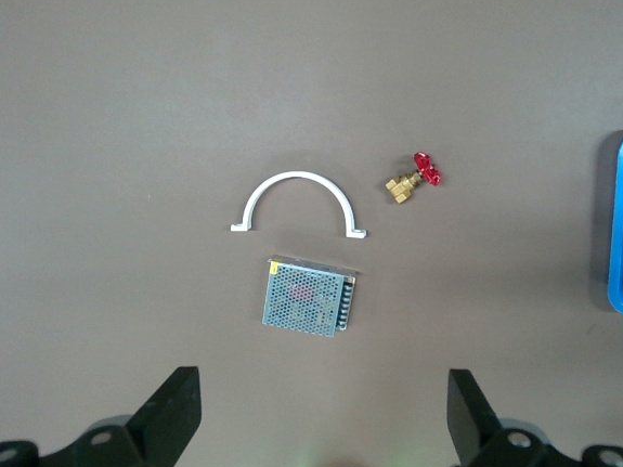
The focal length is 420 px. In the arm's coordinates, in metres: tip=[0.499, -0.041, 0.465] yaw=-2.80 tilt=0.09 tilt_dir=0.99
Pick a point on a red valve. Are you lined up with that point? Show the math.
Red valve: pixel (427, 168)
Spot straight below the gripper: (365, 231)
Gap right in the image ≈ 0.086 m
Gap up in the image ≈ 0.089 m
Image right, in the arm's axes = (cos(yaw), sin(yaw)) = (cos(-2.80), sin(-2.80)) = (-0.942, -0.335)
Image up, in the arm's axes = (-sin(yaw), cos(yaw)) = (0.335, -0.942)
Move = gap right * image right + gap up * image up = 0.086 * (-0.942, -0.335) + 0.089 * (0.335, -0.942) = (-0.051, -0.113) m
Target = tip + move = (0.499, -0.041) + (-0.051, -0.113) = (0.448, -0.154) m
Distance to move = sqrt((-0.051)^2 + (-0.113)^2) = 0.124 m
Lined up (within 0.02 m)? 0.124 >= 0.02, so no
